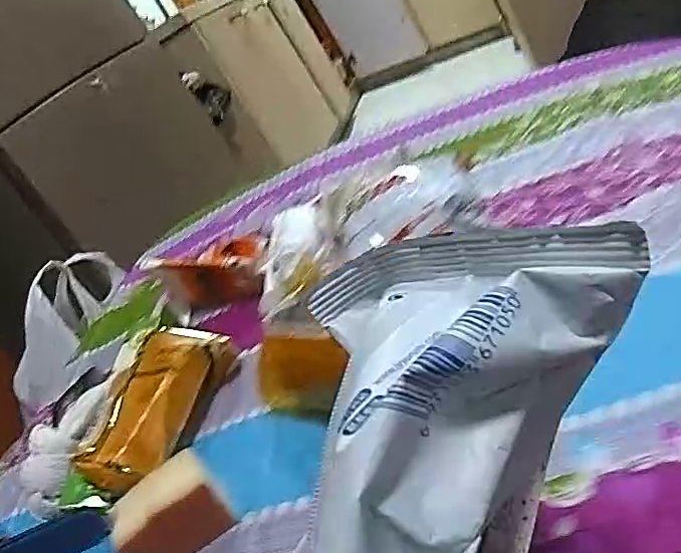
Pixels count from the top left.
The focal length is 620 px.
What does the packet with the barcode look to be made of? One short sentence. It looks like thin plastic or foil film with a crimped seal at the top.
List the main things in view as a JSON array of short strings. ["packet with barcode", "shiny gold-orange package", "bag with handles", "red-orange packet", "clear plastic packaging", "multicoloured patterned cloth", "cabinet doors"]
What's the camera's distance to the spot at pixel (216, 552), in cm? 22.5 cm.
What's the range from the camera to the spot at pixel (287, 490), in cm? 23.3 cm.
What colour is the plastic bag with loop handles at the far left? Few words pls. White
